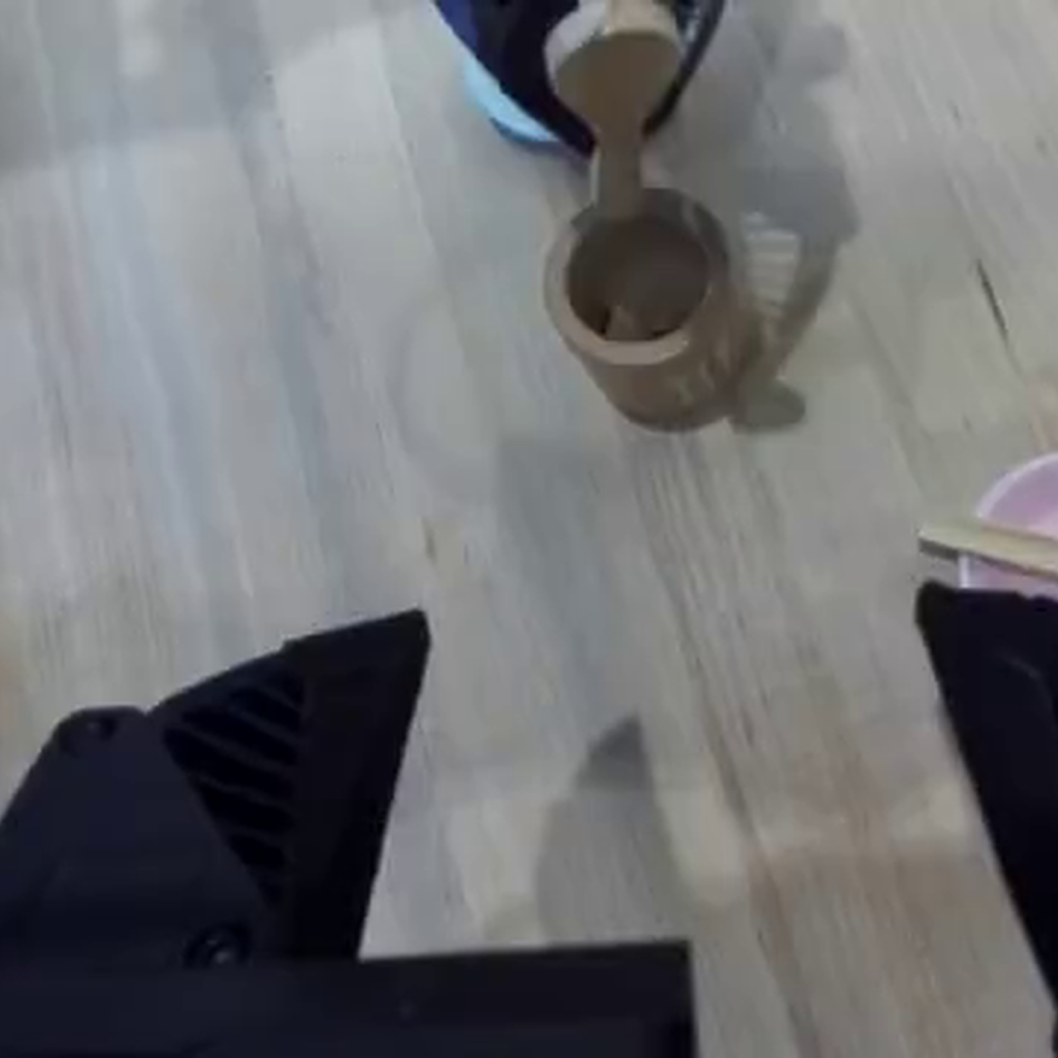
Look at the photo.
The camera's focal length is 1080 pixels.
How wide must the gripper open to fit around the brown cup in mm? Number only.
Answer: 54
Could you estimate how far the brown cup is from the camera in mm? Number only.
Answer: 354
